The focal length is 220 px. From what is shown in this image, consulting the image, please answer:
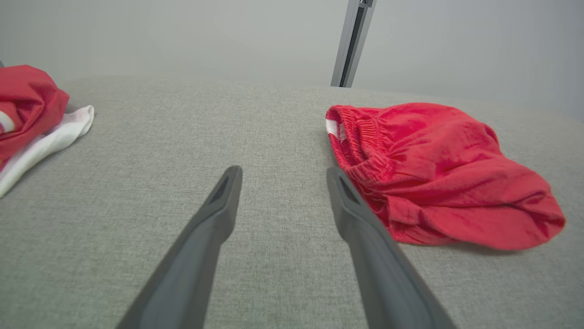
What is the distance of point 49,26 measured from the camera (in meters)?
0.547

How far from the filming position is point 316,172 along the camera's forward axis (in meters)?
0.206

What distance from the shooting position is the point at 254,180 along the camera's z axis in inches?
7.57

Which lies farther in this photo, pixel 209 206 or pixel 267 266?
pixel 267 266

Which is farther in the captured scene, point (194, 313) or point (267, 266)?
point (267, 266)

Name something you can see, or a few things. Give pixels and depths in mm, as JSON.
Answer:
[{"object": "garment", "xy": [437, 173], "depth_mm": 162}]

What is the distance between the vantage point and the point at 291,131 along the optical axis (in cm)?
25.2

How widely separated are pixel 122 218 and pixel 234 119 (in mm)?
151

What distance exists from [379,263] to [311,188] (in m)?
0.127

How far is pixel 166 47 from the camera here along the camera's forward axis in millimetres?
601

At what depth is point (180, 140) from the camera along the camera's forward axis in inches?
8.90

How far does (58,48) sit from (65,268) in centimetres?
77.7

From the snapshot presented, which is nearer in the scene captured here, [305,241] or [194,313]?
[194,313]

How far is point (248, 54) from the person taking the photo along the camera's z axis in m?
0.622

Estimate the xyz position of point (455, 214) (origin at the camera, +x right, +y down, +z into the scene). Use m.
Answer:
(0.122, 0.042, 0.163)

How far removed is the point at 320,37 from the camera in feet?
1.985

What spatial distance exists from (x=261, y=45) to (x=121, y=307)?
0.627 m

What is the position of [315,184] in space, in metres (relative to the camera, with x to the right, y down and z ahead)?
(0.020, 0.023, 0.193)
